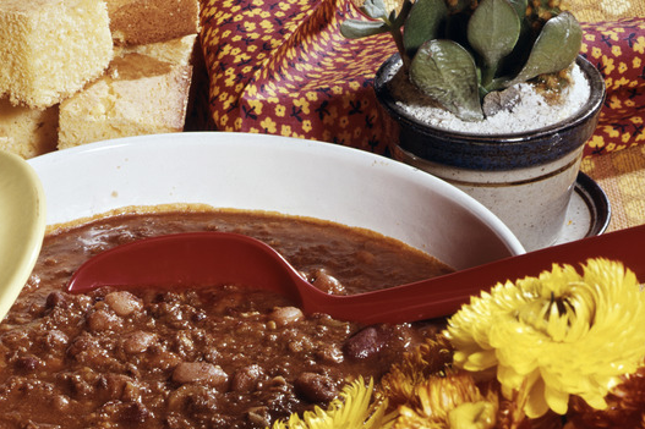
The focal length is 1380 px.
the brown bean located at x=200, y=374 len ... 2.0 centimetres.
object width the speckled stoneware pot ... 8.0 centimetres.
